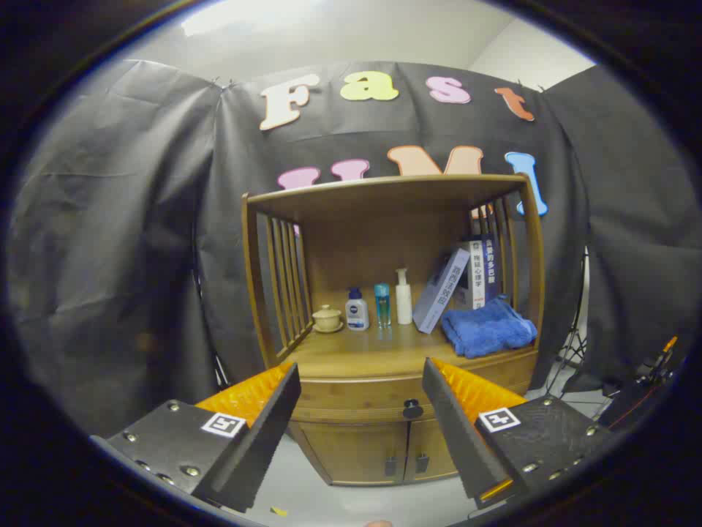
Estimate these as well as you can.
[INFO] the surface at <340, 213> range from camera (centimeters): 65
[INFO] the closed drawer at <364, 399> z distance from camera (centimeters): 41
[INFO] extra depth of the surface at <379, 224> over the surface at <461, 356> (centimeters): 35
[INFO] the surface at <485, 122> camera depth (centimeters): 73
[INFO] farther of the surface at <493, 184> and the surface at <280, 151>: surface at <280, 151>
